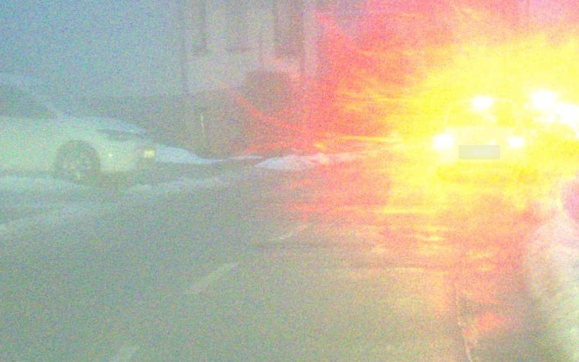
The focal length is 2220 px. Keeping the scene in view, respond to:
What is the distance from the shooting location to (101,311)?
51.9 feet

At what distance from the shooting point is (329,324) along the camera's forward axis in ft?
48.7

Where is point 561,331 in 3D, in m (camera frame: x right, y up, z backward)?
(1.70, -0.94, -13.99)

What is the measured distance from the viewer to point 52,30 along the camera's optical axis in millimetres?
47127

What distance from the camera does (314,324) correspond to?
14.8 m

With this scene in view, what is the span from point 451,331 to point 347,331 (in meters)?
0.87

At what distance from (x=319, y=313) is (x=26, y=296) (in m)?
2.62

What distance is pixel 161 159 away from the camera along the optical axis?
35.3 m

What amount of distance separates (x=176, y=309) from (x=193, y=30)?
101 ft

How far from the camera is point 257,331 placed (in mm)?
14146

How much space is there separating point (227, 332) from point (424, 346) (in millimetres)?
1258

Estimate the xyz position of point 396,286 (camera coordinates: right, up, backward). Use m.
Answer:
(0.84, -0.82, -17.49)

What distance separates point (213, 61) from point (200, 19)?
1276mm

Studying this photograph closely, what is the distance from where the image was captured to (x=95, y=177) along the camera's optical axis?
34.7 metres

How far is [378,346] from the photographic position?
1367 centimetres

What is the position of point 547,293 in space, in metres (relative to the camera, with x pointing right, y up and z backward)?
(1.92, -0.83, -16.64)

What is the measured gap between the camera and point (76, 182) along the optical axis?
3302cm

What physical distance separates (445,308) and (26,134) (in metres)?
19.7
